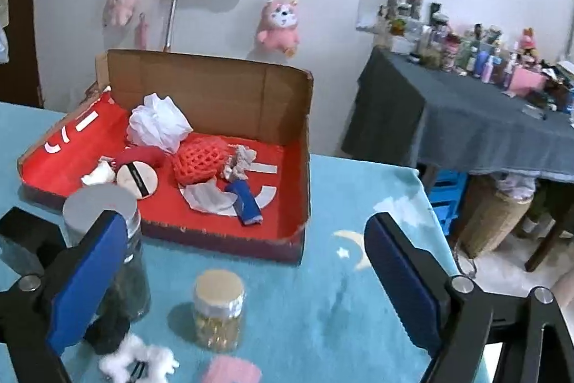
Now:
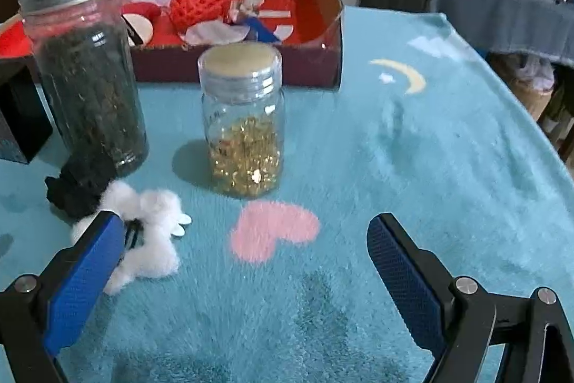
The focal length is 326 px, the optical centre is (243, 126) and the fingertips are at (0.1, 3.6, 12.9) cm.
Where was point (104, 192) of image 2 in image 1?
[122, 341]
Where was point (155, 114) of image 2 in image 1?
[156, 271]
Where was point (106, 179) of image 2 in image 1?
[123, 333]
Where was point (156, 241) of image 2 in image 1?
[156, 378]
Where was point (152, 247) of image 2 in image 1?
[154, 381]
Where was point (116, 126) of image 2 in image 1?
[131, 293]
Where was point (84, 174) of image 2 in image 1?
[108, 330]
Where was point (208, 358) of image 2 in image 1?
out of view
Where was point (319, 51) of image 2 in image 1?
[285, 246]
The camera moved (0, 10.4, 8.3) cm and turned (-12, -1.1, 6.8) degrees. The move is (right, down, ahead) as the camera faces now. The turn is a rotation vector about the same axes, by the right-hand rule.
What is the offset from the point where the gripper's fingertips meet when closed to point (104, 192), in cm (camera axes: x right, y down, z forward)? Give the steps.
Match in image 1: (122, 341)
Lens distortion: too large to triangulate
Depth by eye ≈ 16.4 cm
Right of the camera ≈ -7.6 cm
Down from the camera ≈ 3.6 cm
Offset = (right, down, depth) − fingertips = (-7.6, 3.6, 16.4) − (0.1, 3.6, 12.9) = (-7.7, 0.0, 3.5) cm
Between the fingers? no
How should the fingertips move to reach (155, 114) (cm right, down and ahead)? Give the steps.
Match in image 1: (156, 271)
Lens distortion: too large to triangulate
Depth by eye ≈ 25.0 cm
Right of the camera ≈ -6.9 cm
Down from the camera ≈ -1.0 cm
Offset = (right, down, depth) − fingertips = (-6.9, -1.0, 25.0) − (0.1, 3.6, 12.9) = (-7.0, -4.6, 12.1) cm
Between the fingers? no
